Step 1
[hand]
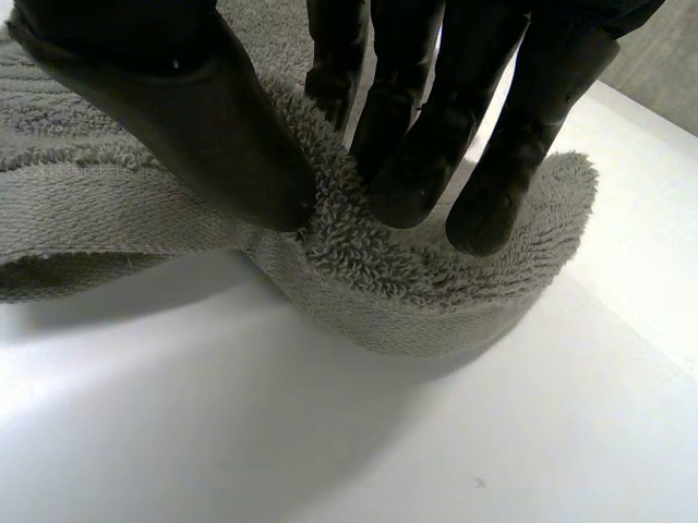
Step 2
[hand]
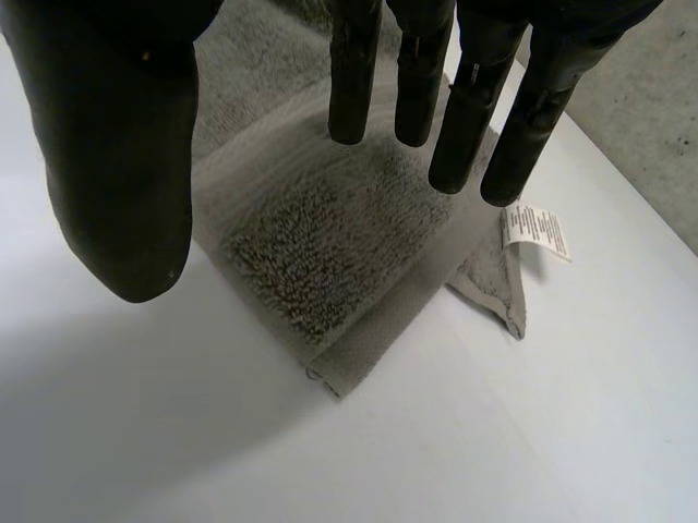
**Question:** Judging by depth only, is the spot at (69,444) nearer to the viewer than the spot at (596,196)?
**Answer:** Yep.

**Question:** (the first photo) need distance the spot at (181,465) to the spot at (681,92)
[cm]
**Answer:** Somewhere around 73.2 cm.

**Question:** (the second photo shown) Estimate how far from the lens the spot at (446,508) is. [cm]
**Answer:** 14.5 cm.

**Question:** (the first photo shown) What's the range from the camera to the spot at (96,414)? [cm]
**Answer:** It's about 13.2 cm away.

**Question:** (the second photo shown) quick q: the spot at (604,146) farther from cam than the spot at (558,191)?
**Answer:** Yep.

